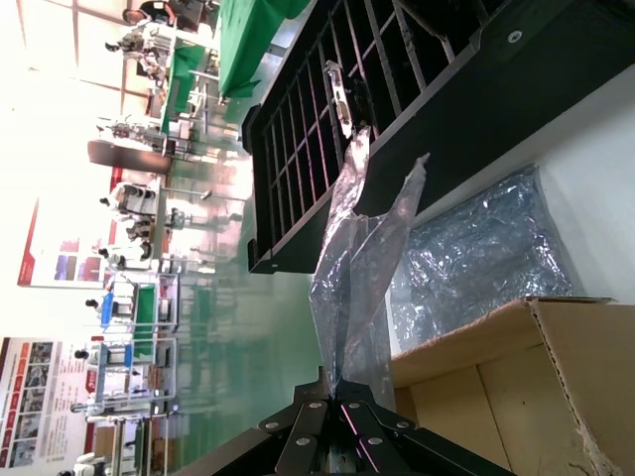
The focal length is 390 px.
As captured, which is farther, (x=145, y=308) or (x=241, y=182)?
(x=145, y=308)

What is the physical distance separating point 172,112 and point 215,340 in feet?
11.14

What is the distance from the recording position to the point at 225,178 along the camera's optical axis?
5.03m

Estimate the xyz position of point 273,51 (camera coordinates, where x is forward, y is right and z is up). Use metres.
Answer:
(1.803, -0.193, 0.861)

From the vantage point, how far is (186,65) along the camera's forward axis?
16.919 ft

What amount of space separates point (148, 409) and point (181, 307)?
1.62 metres

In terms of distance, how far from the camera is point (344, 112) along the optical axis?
0.49m

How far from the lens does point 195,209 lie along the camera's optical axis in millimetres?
6203

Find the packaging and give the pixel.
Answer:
[361,258]

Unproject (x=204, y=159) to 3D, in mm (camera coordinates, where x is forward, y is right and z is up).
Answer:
(6093, -1722, 1206)

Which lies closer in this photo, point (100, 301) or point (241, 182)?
point (241, 182)

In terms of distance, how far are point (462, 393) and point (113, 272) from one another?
7166 millimetres

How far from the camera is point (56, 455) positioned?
603.6 centimetres

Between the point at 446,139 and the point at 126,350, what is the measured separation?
6625 millimetres

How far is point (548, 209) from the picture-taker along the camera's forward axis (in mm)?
389

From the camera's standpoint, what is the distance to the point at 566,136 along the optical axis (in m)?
0.38

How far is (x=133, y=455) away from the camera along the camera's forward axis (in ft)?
18.42

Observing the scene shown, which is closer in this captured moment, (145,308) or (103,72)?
(145,308)
